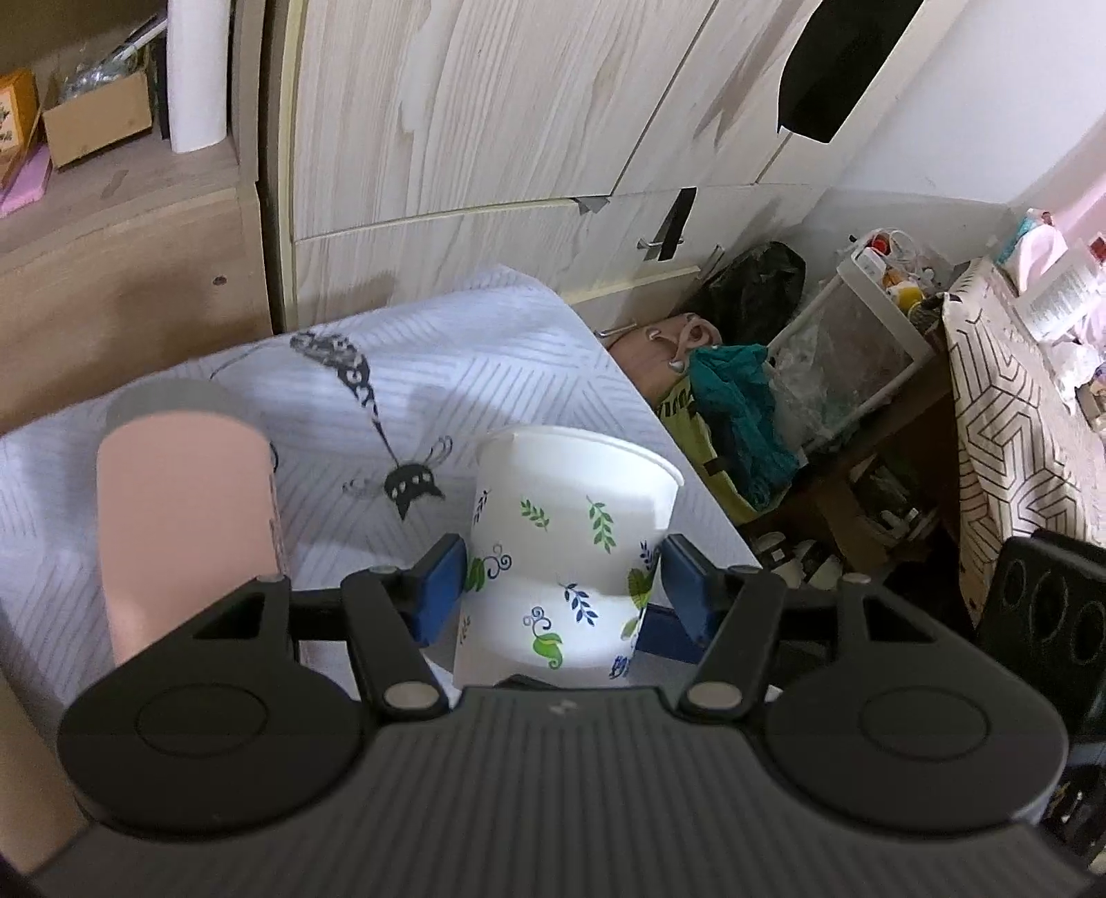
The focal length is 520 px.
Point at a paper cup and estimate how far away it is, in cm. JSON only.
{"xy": [574, 510], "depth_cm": 13.1}
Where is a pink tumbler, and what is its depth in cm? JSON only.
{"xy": [190, 525], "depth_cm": 10.6}
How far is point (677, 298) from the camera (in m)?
1.035
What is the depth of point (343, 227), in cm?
41.9
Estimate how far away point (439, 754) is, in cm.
4.9
